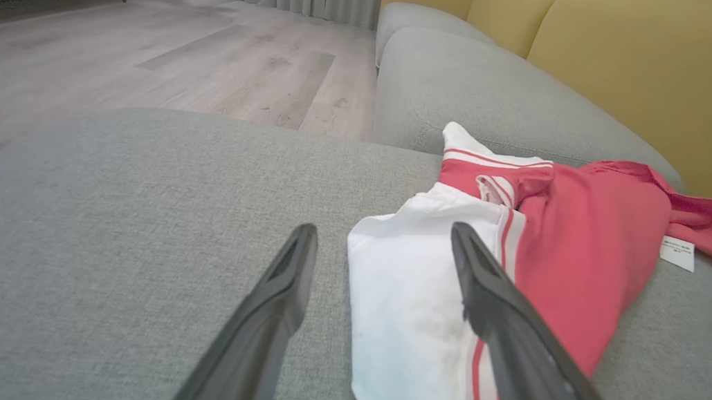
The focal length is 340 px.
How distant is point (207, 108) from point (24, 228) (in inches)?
44.30

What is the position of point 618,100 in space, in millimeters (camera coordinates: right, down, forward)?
(699, -267, 837)

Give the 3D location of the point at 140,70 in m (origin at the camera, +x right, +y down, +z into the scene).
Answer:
(-0.851, -0.515, 1.393)

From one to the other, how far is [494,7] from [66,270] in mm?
2220

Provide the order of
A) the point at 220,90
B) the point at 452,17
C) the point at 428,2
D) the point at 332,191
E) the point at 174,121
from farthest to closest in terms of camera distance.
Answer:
the point at 428,2
the point at 452,17
the point at 220,90
the point at 174,121
the point at 332,191

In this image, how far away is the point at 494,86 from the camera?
27.43 inches

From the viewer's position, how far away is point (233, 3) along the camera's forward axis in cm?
302.6

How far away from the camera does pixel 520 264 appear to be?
0.600ft

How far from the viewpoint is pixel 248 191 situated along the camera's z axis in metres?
0.243

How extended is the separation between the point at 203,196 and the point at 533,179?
228 millimetres

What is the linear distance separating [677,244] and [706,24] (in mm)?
743

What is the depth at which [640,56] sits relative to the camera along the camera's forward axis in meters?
0.794

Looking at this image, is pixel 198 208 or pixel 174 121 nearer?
pixel 198 208

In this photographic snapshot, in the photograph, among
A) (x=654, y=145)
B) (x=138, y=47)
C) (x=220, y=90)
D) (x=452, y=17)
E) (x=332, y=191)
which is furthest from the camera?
(x=452, y=17)

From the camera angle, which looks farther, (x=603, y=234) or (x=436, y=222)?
(x=603, y=234)

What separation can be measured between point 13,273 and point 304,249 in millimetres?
168

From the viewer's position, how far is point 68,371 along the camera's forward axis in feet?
0.431

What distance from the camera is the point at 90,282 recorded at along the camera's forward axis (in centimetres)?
16.6

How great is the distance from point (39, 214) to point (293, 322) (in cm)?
20.8

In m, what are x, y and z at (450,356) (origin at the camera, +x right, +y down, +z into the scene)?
(0.037, 0.061, 0.127)

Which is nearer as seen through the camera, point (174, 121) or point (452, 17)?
point (174, 121)

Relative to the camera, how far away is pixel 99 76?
1.278 meters

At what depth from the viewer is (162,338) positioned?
0.478 ft
